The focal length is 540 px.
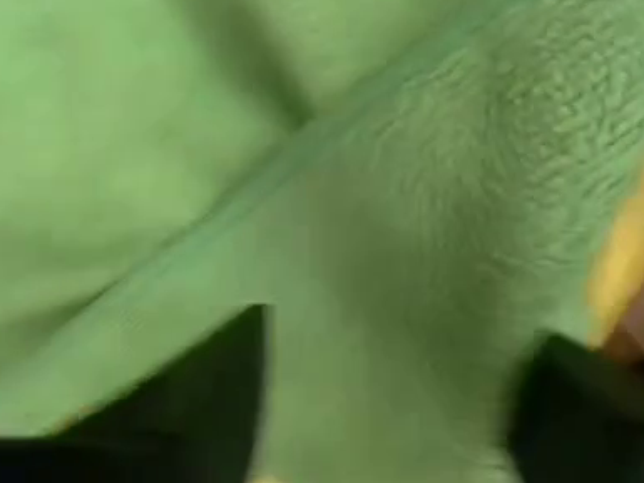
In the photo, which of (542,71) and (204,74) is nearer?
(542,71)

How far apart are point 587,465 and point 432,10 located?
9.8 cm

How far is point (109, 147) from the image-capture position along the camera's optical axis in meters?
0.158

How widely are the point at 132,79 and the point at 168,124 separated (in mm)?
15

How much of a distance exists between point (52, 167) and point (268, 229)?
68mm

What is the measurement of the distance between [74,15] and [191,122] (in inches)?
1.54

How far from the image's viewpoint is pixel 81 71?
0.484ft

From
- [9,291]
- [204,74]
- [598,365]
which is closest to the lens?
[598,365]

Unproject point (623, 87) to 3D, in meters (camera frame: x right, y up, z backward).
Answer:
(0.067, 0.034, -0.119)

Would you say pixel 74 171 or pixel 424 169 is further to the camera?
pixel 74 171

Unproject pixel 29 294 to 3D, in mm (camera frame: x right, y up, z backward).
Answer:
(-95, -17, -177)

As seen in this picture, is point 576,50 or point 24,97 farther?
point 24,97

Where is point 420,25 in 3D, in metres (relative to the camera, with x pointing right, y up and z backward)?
(0.023, 0.050, -0.126)

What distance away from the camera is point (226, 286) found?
0.163 metres

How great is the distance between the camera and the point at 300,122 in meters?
0.144

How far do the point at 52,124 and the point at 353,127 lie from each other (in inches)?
3.44

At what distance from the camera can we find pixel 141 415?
2.53 inches

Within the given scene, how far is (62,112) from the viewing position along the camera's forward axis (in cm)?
15.4

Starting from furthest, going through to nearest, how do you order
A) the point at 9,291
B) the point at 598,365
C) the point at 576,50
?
the point at 9,291 → the point at 576,50 → the point at 598,365

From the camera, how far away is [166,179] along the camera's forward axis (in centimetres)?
15.9

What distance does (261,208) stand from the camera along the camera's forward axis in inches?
5.96

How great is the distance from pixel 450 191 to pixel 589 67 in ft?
0.133

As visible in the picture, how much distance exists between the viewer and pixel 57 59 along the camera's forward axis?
147 mm
